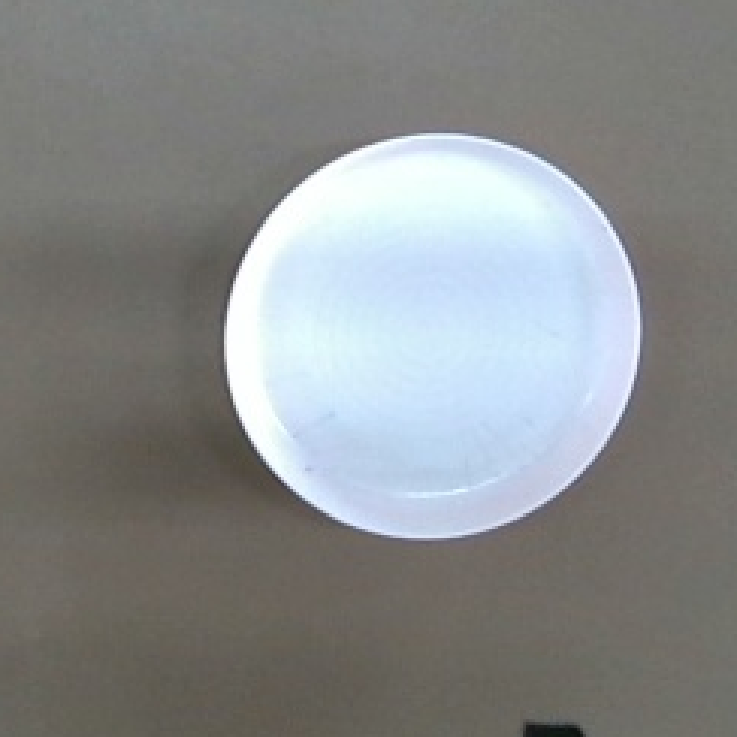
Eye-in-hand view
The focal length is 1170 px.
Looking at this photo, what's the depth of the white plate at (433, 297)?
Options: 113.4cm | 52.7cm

52.7cm

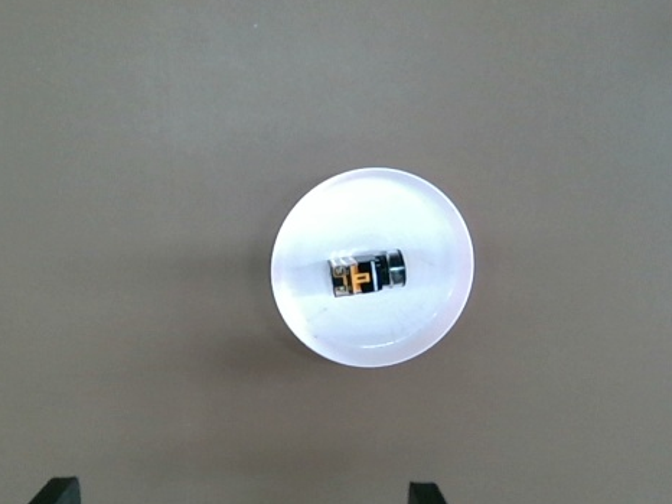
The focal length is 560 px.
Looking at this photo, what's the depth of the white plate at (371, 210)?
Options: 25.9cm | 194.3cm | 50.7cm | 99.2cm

50.7cm

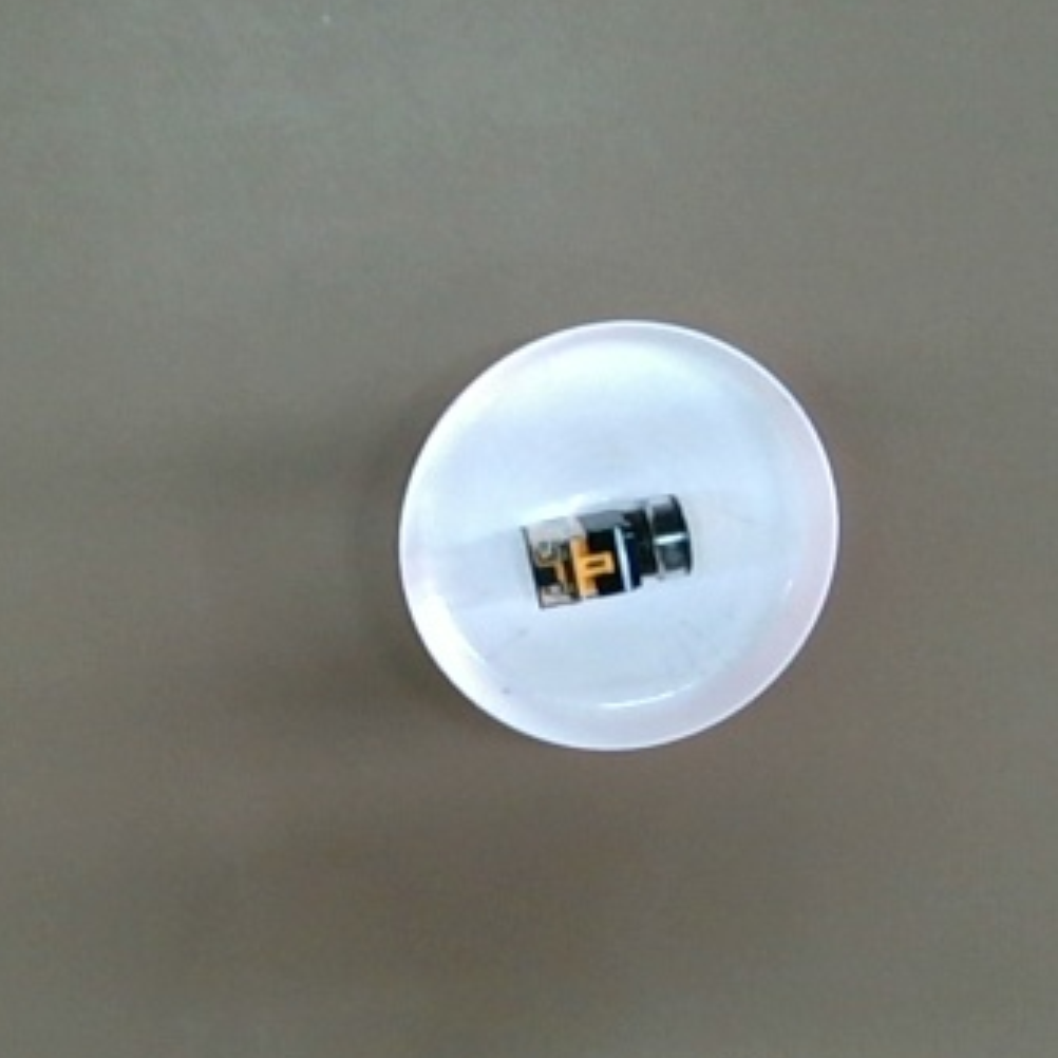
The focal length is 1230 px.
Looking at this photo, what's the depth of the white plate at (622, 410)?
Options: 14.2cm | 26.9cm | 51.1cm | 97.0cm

51.1cm

